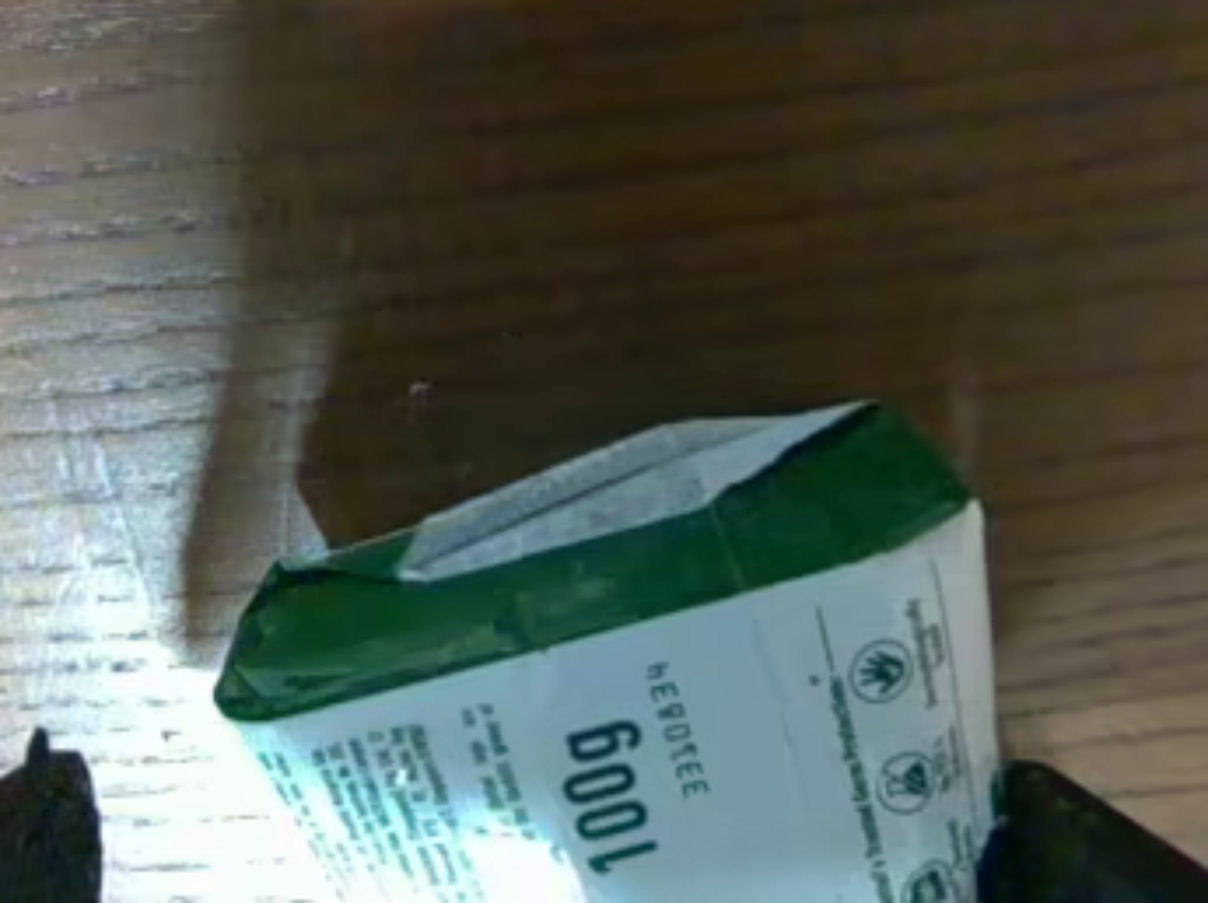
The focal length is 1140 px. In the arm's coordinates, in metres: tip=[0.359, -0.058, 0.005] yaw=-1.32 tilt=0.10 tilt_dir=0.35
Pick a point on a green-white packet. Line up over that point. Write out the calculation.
Green-white packet: at (607, 701)
Where the gripper would land: (536, 848)
Error right in the picture: about 0.005 m
Error up in the picture: about 0.021 m
Picture right, in the arm's axes = (cos(yaw), sin(yaw)) = (cos(-1.32), sin(-1.32)) = (0.248, -0.969)
Picture up, in the arm's axes = (-sin(yaw), cos(yaw)) = (0.969, 0.248)
Move = error right * picture right + error up * picture up = 0.005 * (0.248, -0.969) + 0.021 * (0.969, 0.248) = (0.022, 0.000) m
Goal = tip + move = (0.359, -0.058) + (0.022, 0.000) = (0.381, -0.058) m
Distance to move = sqrt(0.022^2 + 0.000^2) = 0.022 m
Already lined up (within 0.02 m)? 0.022 >= 0.02, so no
